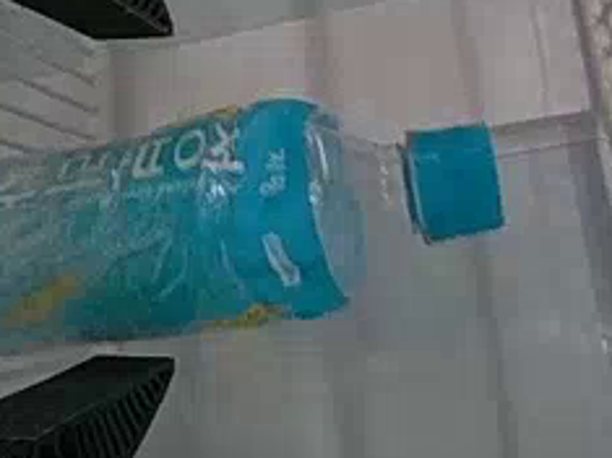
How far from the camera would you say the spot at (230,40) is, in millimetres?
It's about 333 mm away.
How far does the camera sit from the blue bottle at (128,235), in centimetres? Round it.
Roughly 15 cm from the viewpoint.
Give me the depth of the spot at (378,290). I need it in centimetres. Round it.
Looks like 31 cm.
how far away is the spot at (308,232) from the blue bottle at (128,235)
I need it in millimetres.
The distance is about 45 mm.
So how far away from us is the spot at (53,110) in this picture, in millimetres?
Roughly 334 mm from the viewpoint.
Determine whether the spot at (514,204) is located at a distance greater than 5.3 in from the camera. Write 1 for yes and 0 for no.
1
